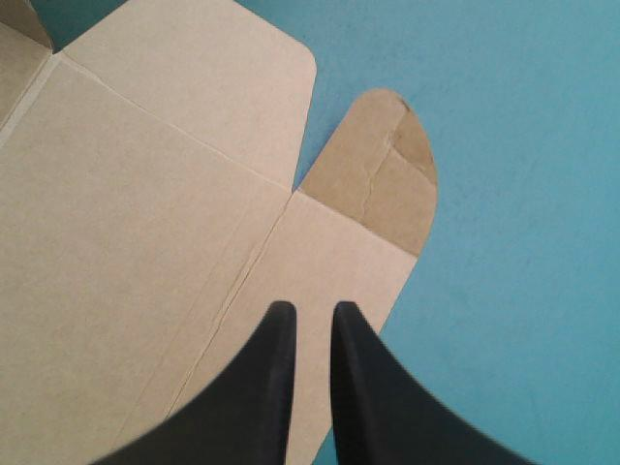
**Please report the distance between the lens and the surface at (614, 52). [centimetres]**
36.7 centimeters

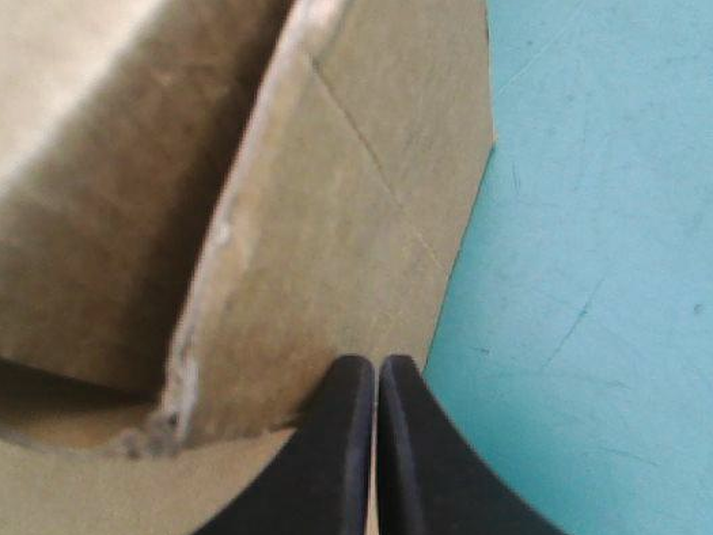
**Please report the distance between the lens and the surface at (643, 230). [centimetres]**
23.6 centimeters

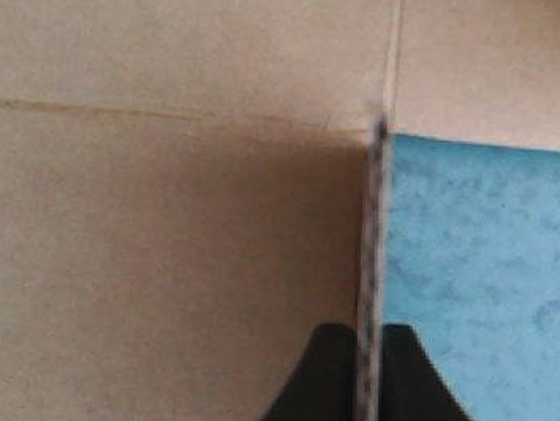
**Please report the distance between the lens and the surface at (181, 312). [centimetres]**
17.4 centimeters

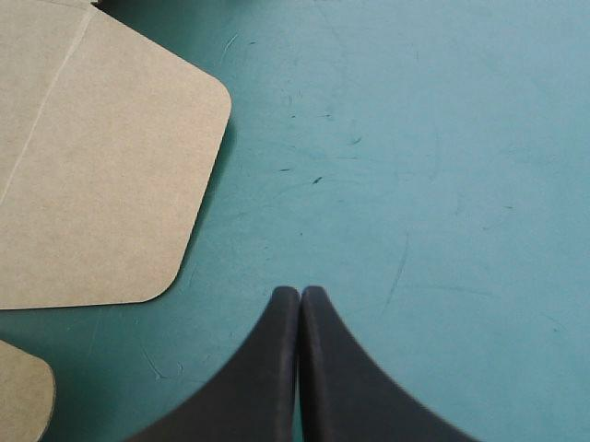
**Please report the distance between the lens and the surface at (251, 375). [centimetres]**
7.7 centimeters

